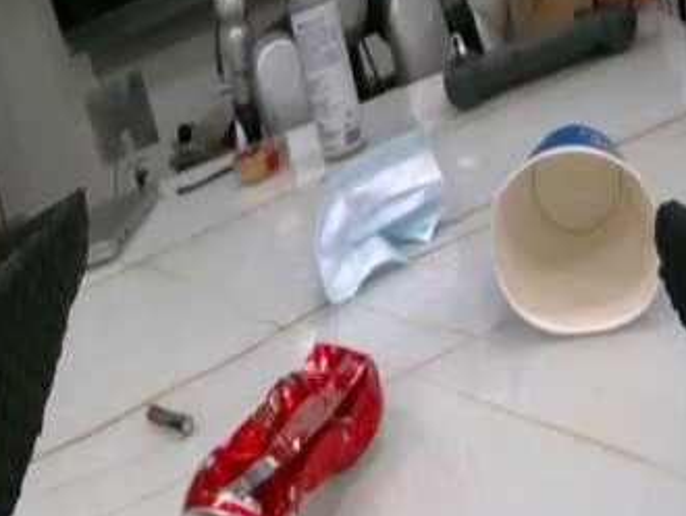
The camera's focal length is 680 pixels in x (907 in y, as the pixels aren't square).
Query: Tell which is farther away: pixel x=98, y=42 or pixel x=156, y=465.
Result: pixel x=98, y=42
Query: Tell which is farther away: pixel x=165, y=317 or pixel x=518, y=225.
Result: pixel x=165, y=317
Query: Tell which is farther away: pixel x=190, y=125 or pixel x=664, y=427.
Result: pixel x=190, y=125
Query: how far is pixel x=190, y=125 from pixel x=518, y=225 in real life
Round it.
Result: 213cm
